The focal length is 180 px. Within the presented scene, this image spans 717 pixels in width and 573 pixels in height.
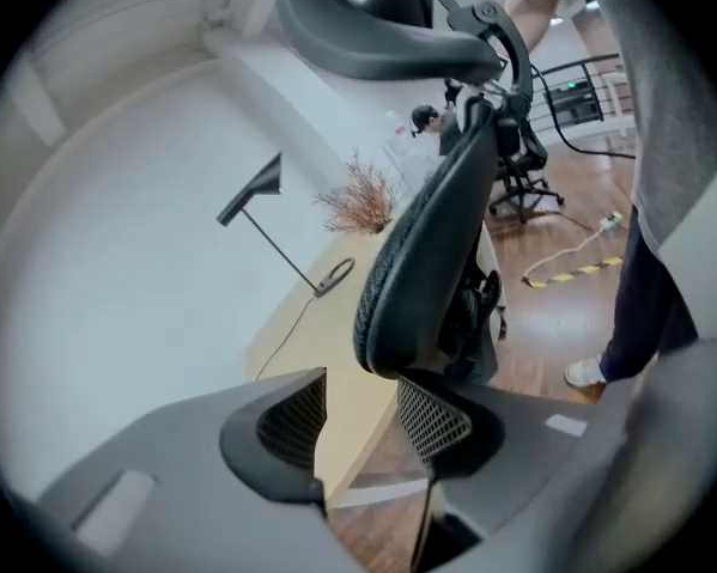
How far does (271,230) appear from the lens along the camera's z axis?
3.333 feet

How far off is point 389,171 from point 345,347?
1524 millimetres

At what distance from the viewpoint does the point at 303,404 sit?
0.087m

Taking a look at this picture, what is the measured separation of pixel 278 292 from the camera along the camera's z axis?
102.8cm

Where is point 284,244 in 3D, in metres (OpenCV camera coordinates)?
(-0.466, -0.264, 1.067)

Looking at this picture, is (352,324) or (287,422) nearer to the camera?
(287,422)

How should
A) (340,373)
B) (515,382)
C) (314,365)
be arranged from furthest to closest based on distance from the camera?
(515,382) > (314,365) > (340,373)

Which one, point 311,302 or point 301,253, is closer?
point 311,302

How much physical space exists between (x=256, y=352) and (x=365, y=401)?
67.3 cm

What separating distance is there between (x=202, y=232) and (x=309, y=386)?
1.118 m

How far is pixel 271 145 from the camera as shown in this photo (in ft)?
3.291

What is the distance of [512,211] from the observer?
1254 mm

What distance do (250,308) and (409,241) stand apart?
42.21 inches

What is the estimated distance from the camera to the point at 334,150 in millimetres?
1045

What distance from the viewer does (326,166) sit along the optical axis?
1189mm

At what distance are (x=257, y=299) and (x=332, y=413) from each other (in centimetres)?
87.8

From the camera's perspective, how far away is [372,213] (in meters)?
0.443

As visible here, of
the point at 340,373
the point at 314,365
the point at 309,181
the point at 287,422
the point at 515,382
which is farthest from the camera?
the point at 309,181

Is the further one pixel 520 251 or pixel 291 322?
pixel 520 251

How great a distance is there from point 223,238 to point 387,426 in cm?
110.9

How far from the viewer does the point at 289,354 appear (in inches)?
20.03

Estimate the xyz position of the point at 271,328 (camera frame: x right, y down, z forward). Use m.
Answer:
(-0.417, 0.201, 0.799)

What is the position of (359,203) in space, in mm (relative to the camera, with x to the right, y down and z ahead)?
(3, -214, 441)
